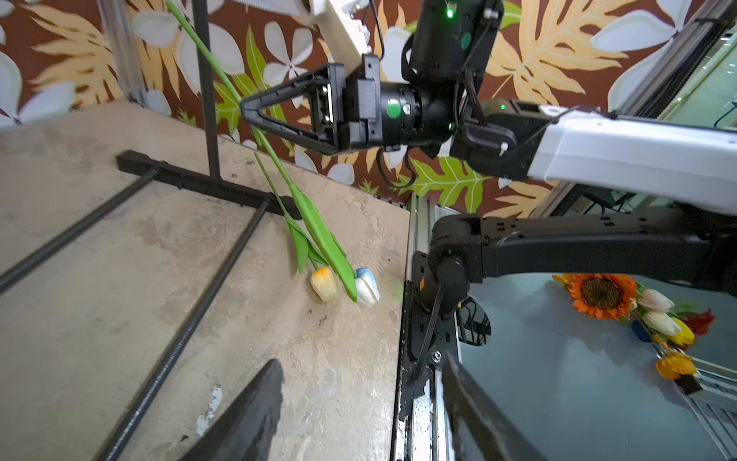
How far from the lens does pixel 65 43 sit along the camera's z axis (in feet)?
1.629

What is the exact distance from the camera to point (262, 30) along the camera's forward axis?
1.714 feet

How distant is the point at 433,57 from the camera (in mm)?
225

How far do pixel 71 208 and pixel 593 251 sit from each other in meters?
0.652

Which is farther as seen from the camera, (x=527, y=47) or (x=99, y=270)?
(x=527, y=47)

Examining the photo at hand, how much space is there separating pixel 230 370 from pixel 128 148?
45.3 cm

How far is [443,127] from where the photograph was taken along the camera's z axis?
259mm

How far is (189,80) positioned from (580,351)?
968 millimetres

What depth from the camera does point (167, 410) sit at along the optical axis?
9.56 inches

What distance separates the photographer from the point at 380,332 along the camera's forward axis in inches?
14.42

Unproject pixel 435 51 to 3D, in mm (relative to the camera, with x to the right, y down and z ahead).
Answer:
(60, -141, 223)

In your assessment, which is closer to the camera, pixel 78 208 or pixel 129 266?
pixel 129 266

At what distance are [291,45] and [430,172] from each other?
393 mm

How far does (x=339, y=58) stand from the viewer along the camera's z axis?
0.237m

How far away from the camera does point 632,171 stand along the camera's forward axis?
0.219 meters

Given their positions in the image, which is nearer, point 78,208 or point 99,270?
point 99,270

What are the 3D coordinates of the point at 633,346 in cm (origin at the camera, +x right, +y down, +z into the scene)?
(50.8, 21.3, 48.9)
